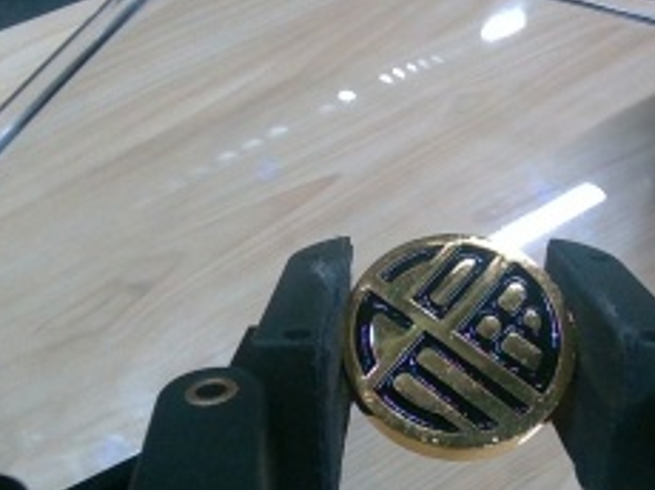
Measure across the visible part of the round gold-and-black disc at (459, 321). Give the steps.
Actual size ≈ 3.3 cm
Edges: (459, 237), (459, 457)
Size in the image = 457 − 237 = 220 px
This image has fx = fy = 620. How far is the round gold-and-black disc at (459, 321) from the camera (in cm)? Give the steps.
Depth = focal length × actual size ÷ size in the image = 620 × 3.3 ÷ 220 = 9.3 cm
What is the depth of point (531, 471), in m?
0.198
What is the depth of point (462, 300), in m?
0.094
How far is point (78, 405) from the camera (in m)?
0.215
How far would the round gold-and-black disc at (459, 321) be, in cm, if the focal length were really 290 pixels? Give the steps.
Depth = focal length × actual size ÷ size in the image = 290 × 3.3 ÷ 220 = 4.3 cm
